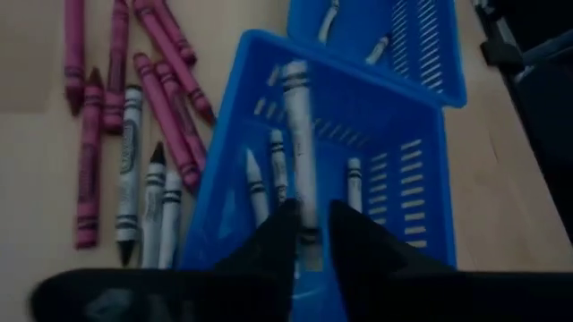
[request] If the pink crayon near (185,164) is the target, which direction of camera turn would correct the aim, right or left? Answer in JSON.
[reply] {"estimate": "left"}
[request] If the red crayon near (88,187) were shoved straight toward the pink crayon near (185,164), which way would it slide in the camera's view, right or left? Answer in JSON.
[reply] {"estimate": "right"}
